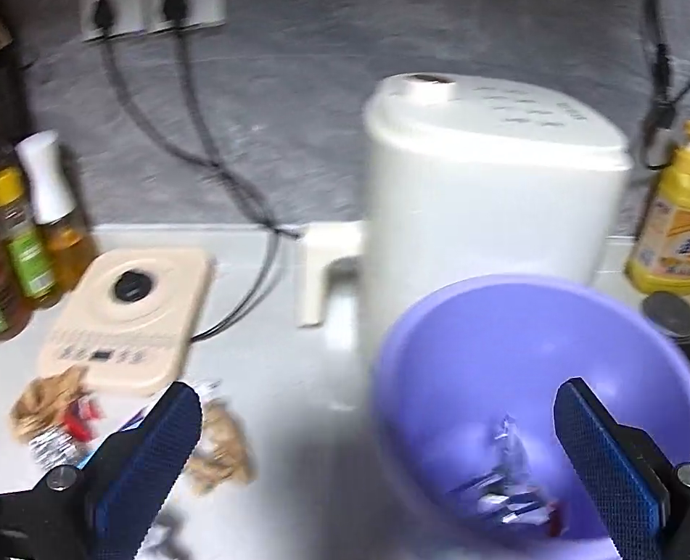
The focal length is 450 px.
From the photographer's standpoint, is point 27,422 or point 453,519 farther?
point 27,422

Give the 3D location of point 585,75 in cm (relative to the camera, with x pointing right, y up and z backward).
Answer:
(27.2, 23.2, -41.7)

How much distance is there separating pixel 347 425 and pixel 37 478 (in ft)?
1.002

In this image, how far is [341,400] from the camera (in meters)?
0.410

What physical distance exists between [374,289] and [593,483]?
11.30 inches

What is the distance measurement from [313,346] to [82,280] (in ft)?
1.022

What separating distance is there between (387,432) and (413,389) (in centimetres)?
7.7

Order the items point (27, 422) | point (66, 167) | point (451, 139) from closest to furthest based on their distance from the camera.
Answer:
point (451, 139), point (27, 422), point (66, 167)

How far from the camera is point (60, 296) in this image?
51.1 centimetres

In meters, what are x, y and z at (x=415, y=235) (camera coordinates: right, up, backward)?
(0.048, 0.030, -0.298)

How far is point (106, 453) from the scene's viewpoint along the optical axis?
3.01 inches

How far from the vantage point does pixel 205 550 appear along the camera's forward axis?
0.940 ft

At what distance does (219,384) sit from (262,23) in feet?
1.210

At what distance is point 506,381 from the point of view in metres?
0.320

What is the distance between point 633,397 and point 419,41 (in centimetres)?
38.6

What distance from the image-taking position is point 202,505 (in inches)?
12.51

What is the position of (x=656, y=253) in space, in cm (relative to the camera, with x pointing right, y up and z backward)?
(40.2, 3.1, -47.5)

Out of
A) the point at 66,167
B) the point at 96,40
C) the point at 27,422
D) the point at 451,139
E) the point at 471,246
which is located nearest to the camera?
the point at 451,139

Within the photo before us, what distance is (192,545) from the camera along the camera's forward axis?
288mm

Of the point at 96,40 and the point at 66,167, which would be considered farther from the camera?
the point at 66,167

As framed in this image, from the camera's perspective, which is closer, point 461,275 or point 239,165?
point 461,275

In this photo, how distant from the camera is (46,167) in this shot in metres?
0.429

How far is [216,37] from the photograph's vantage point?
411 mm
